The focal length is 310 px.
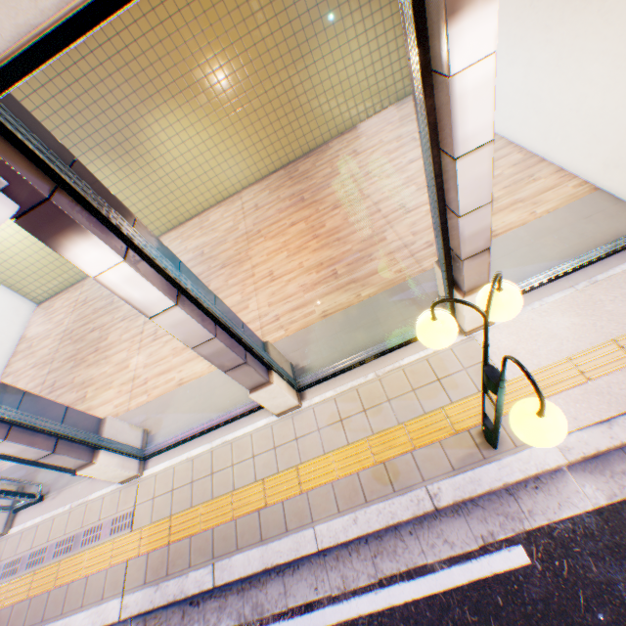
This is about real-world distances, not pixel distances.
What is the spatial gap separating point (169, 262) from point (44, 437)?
3.10 meters

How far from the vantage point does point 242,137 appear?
8609mm

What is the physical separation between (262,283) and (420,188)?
3793 mm

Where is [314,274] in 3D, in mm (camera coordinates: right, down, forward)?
(29, -762, 6172)

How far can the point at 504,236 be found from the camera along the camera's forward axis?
491 cm

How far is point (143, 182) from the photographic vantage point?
29.0ft

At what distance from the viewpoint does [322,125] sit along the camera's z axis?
349 inches

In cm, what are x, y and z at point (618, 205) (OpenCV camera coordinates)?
(433, -152, 444)

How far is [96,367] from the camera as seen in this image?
289 inches

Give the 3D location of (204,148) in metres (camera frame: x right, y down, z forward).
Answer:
(-2.96, -4.52, 8.59)

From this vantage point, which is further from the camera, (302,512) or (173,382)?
(173,382)

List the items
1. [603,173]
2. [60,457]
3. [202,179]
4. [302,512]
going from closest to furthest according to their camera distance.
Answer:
[302,512] < [60,457] < [603,173] < [202,179]

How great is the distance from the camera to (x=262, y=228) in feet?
26.1

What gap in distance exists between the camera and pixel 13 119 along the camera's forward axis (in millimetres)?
1874

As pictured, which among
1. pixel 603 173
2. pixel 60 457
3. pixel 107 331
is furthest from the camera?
pixel 107 331

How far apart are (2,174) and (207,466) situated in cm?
419

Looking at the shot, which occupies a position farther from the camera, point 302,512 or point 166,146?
point 166,146

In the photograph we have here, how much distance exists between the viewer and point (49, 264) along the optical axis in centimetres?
991

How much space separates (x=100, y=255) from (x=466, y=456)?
3.99 meters

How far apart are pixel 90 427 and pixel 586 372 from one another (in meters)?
6.49

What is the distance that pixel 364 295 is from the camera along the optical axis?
535 cm

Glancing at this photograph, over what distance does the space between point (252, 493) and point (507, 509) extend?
2.96 meters
